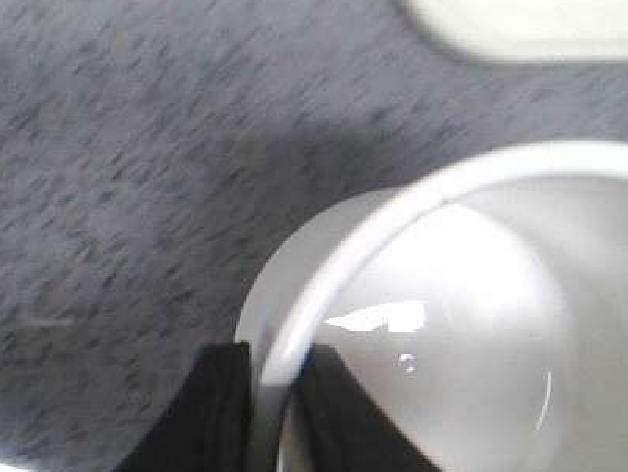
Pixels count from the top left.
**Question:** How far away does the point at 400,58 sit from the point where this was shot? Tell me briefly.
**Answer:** The distance between the lens and the point at 400,58 is 0.220 metres.

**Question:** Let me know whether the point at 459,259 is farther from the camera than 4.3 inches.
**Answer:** Yes.

